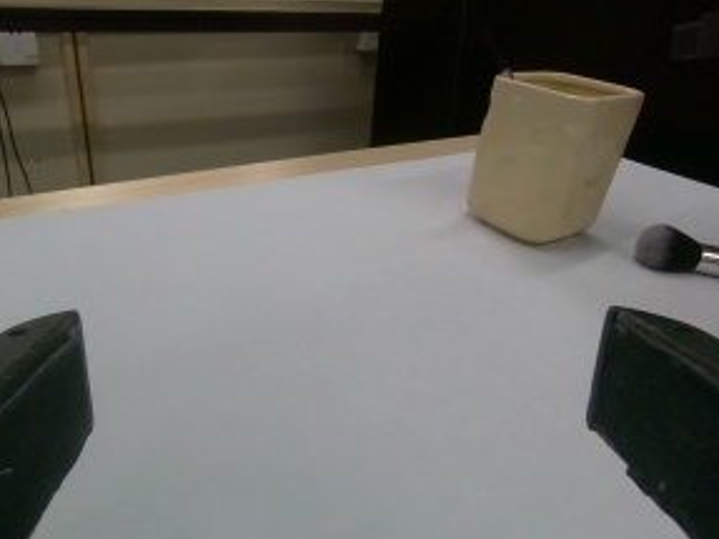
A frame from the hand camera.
The width of the cup is 0.096 metres.
The depth at the brush is 0.373 metres.
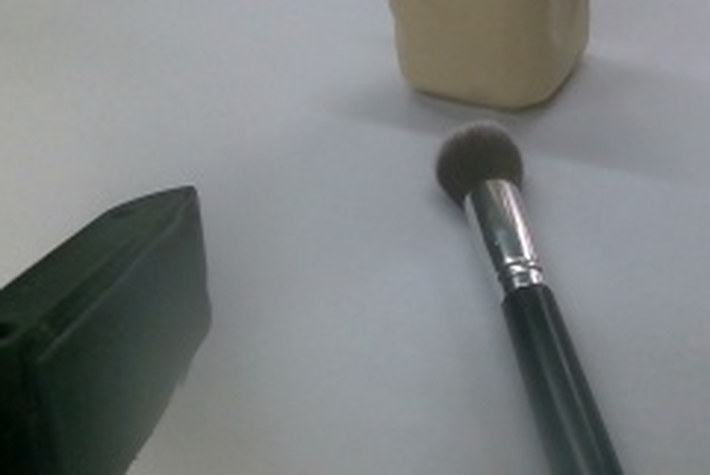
The width of the metal ferrule @ x=490, y=205 is 0.017 metres.
The depth at the metal ferrule @ x=490, y=205 is 0.226 metres.
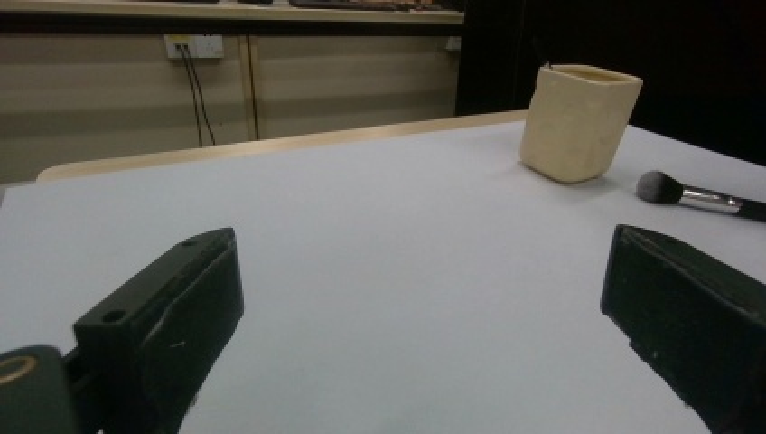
The depth at the socket @ x=206, y=44 is 1.268 metres.
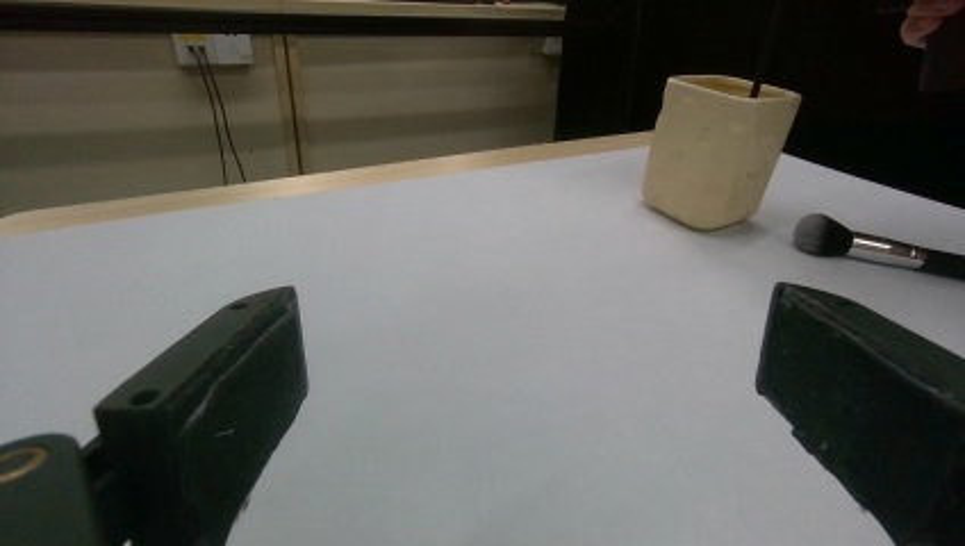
The depth at the cup is 0.360 metres.
